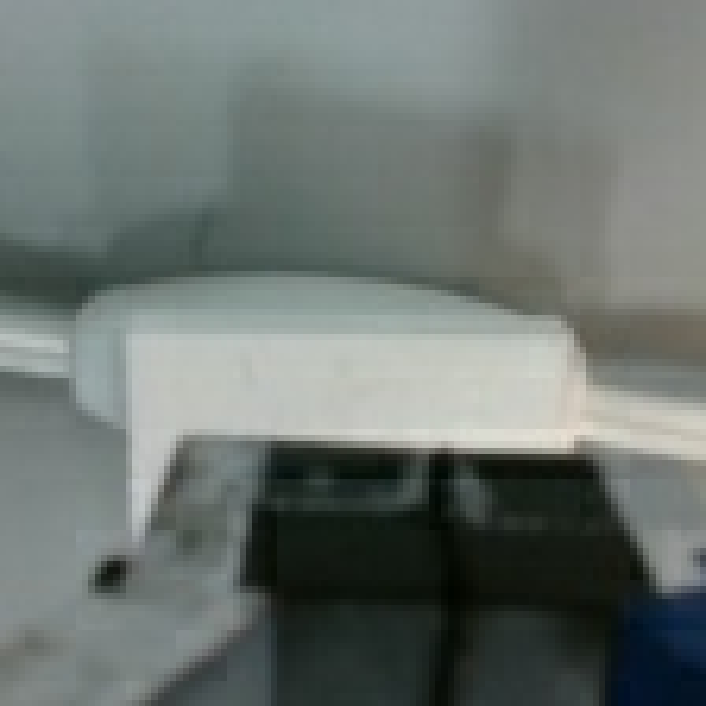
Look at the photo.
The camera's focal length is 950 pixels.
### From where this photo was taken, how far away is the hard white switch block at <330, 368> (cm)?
9cm

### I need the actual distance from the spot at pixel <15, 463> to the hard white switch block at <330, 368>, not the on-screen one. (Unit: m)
0.06m

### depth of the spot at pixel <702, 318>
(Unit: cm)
11cm

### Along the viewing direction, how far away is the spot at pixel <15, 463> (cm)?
13cm

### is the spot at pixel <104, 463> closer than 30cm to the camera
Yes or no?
yes

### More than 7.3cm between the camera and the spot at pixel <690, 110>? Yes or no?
yes

